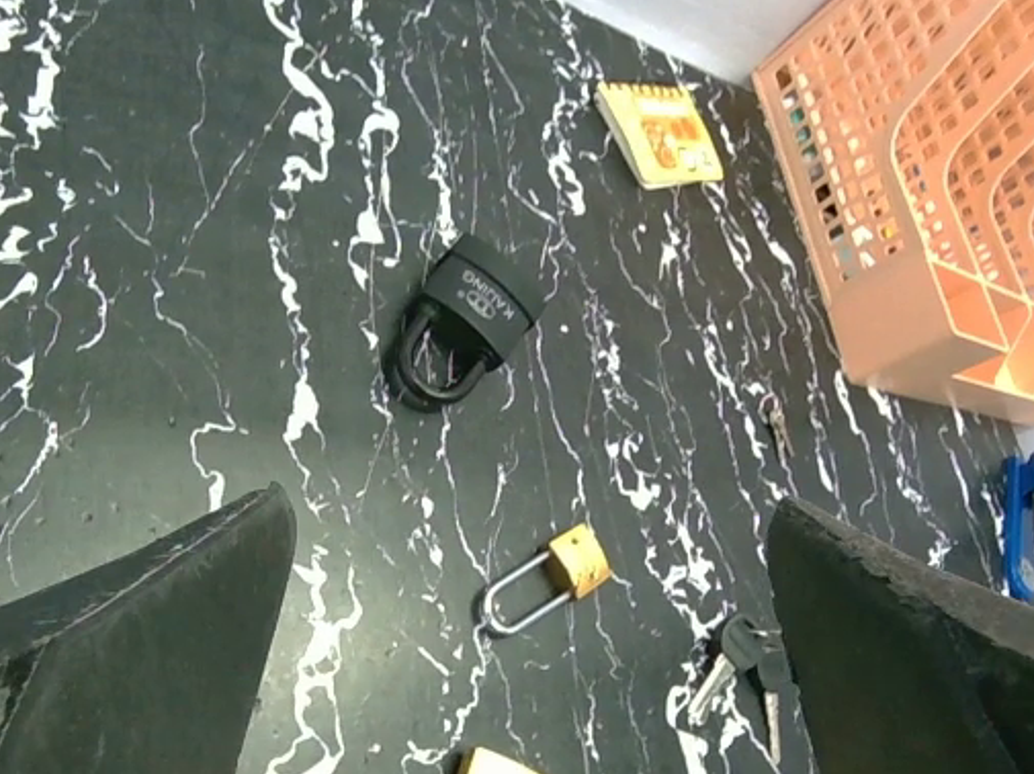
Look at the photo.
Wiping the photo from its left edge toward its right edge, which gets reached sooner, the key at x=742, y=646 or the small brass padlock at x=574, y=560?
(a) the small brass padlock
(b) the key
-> (a) the small brass padlock
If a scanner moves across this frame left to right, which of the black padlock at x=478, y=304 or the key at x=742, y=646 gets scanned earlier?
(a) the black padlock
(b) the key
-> (a) the black padlock
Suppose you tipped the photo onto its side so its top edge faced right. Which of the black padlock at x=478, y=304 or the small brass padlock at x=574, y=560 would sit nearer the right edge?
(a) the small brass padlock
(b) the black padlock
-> (b) the black padlock
